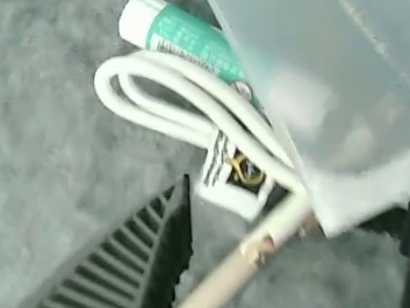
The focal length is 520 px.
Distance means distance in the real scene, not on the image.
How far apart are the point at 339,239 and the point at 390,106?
0.170 ft

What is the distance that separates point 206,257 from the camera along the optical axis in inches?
8.09

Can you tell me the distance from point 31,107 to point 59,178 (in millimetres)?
32

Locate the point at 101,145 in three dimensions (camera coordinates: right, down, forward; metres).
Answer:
(-0.042, -0.003, 0.216)

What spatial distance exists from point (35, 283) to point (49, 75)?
3.39 inches

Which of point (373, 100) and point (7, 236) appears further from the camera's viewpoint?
point (7, 236)

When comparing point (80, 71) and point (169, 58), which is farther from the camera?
point (80, 71)

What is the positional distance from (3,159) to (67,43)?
5.6 cm

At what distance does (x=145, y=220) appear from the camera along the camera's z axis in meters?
0.113

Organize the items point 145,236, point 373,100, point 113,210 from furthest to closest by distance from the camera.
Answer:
point 113,210 → point 373,100 → point 145,236

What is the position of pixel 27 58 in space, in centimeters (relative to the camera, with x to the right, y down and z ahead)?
(-7.4, -4.0, 22.4)

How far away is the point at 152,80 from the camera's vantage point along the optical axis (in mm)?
208

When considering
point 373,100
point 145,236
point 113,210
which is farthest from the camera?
point 113,210

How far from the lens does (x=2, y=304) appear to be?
0.760 feet

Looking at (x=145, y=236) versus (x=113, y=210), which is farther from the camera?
(x=113, y=210)

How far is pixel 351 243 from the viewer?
191 millimetres

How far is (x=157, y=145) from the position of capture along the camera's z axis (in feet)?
0.686

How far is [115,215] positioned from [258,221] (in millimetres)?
58

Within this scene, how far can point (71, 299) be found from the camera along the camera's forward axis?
92 mm

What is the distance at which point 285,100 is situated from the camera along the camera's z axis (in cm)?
19.5

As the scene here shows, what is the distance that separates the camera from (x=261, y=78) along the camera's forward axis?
0.641ft

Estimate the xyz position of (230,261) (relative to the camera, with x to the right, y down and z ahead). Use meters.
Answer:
(0.010, 0.041, 0.200)

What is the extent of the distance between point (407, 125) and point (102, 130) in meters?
0.118
